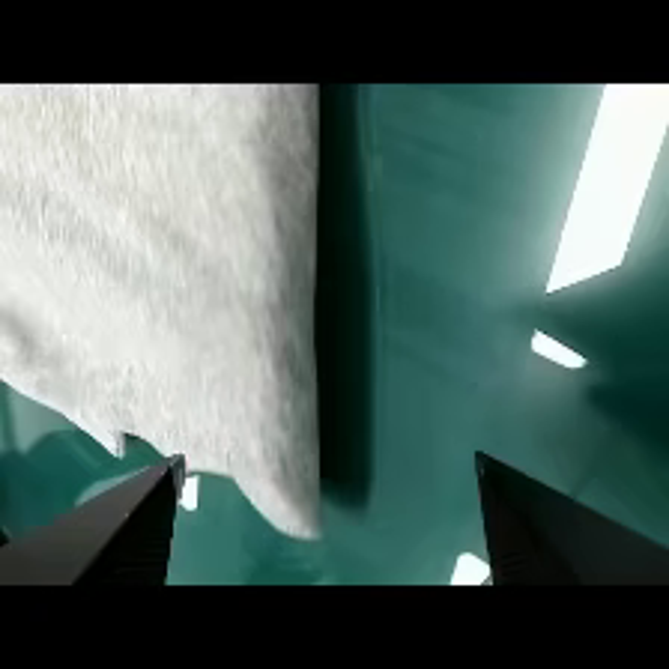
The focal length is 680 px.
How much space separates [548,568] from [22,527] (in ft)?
1.504

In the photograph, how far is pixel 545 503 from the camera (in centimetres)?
13.3

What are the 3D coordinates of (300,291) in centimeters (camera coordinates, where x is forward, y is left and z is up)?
(19.2, -0.3, 2.3)

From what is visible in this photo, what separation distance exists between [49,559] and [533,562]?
0.088 metres

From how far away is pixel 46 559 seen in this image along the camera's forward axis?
113 mm

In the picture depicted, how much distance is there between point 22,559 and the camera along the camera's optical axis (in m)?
0.113

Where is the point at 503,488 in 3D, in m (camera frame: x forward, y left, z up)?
(0.144, -0.045, -0.025)

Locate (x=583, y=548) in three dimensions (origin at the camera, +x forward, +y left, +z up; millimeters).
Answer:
(114, -49, -29)

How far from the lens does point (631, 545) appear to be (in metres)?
0.115

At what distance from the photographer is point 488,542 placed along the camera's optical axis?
0.516 feet

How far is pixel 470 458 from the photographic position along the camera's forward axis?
0.606 ft

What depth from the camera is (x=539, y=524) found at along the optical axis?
127 mm

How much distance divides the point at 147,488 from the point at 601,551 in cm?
8.8

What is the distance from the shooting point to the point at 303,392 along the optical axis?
0.208m

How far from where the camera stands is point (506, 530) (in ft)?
0.474

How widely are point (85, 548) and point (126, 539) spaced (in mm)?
16
